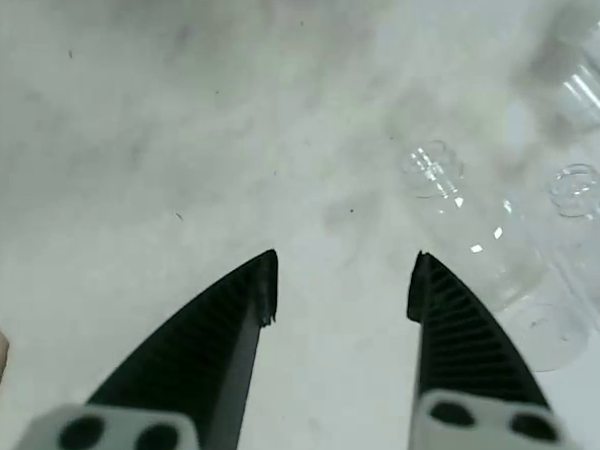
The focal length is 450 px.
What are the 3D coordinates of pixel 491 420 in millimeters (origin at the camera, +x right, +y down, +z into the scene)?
(31, 32, 74)

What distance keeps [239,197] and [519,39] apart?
0.120 metres

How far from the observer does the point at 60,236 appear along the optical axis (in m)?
0.173

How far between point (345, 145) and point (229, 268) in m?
0.068

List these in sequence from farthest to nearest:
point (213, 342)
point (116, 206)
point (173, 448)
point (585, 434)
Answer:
point (585, 434), point (116, 206), point (213, 342), point (173, 448)

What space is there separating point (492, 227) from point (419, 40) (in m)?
0.084

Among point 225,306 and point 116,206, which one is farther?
point 116,206

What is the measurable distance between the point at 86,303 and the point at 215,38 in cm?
11.3

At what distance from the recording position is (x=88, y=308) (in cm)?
18.6

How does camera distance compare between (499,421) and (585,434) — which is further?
(585,434)

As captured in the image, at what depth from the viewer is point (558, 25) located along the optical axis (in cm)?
16.5

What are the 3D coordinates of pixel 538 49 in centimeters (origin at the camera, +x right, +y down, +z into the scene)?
(8.9, -6.6, 16.8)

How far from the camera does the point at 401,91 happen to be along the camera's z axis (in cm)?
16.9

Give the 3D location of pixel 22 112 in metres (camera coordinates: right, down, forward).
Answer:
(-0.092, -0.037, 0.156)

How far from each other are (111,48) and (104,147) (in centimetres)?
3.3

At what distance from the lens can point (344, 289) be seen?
199 mm

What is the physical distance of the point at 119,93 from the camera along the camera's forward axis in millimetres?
158

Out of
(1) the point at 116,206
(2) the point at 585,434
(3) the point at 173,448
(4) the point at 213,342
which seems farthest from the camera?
(2) the point at 585,434

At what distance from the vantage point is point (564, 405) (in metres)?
0.242

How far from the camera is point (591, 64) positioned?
171 millimetres

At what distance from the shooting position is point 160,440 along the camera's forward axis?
7.5 cm
